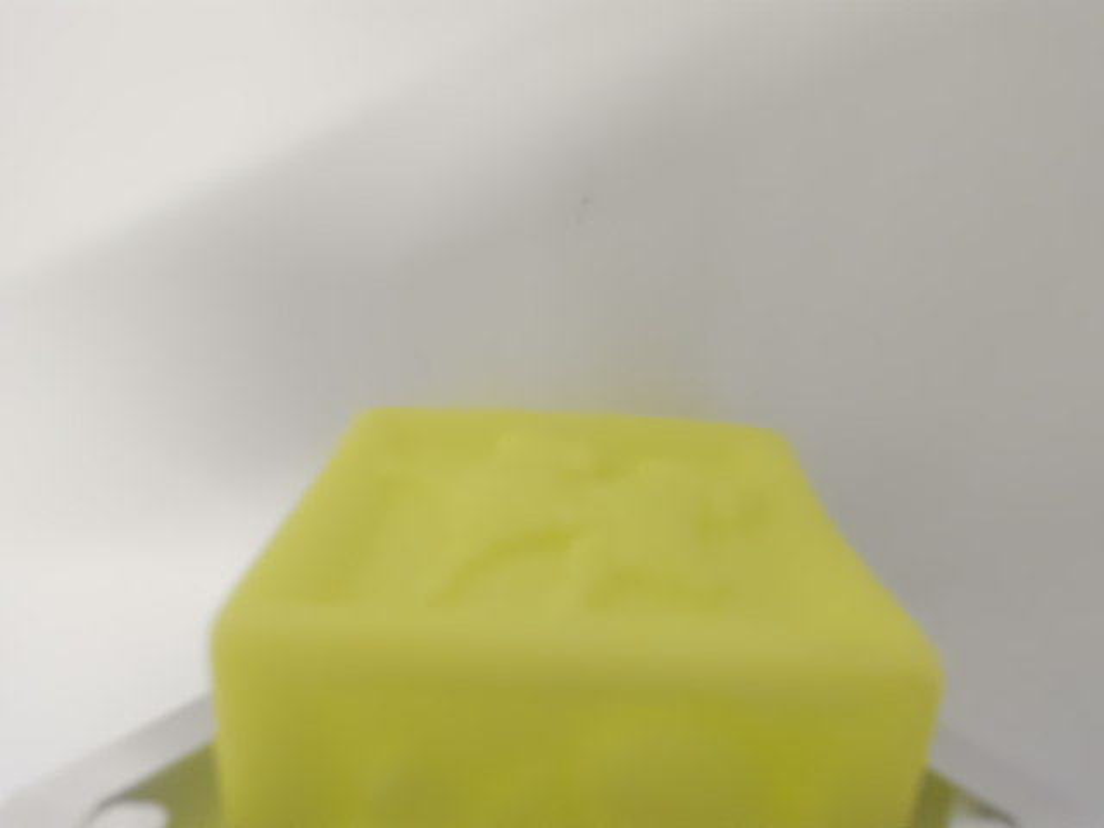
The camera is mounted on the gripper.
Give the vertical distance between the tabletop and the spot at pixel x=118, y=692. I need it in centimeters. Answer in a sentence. The spot at pixel x=118, y=692 is 0.0 cm above the tabletop.
